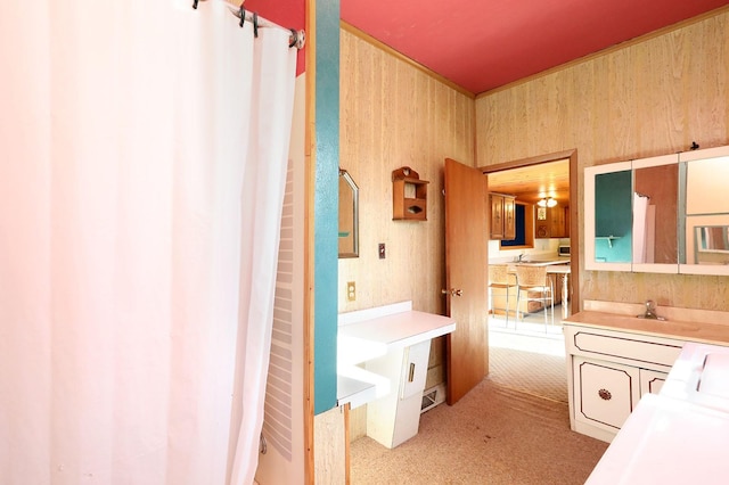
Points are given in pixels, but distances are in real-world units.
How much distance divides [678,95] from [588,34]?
668mm

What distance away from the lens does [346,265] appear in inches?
83.7

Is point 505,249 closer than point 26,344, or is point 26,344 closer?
point 26,344

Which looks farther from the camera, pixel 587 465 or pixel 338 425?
pixel 587 465

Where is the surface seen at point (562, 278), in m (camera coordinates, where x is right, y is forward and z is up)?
(3.47, 6.08, -0.63)

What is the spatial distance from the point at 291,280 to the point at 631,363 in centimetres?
203

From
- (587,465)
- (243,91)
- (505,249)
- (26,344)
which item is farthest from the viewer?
(505,249)

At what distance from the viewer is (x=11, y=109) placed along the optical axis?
760 millimetres

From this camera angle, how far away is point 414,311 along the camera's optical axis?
2479 millimetres

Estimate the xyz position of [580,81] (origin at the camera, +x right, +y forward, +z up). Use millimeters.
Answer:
(1582, 2539, 1182)

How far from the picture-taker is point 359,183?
7.24ft

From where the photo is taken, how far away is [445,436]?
2.21m

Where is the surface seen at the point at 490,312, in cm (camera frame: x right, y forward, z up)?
(205, 563, -114)

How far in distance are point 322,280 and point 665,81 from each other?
2.57m

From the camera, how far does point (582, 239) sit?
2543 millimetres

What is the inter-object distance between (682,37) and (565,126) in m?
0.77

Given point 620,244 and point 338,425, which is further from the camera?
point 620,244

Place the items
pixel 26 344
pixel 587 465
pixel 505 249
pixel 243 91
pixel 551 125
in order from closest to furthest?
pixel 26 344
pixel 243 91
pixel 587 465
pixel 551 125
pixel 505 249

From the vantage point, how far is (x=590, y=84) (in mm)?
2490

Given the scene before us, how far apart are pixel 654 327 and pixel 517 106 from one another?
188 centimetres

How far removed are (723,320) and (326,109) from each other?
101 inches

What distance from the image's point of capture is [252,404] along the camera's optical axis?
113 centimetres

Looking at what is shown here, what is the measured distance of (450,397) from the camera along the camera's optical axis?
8.53ft
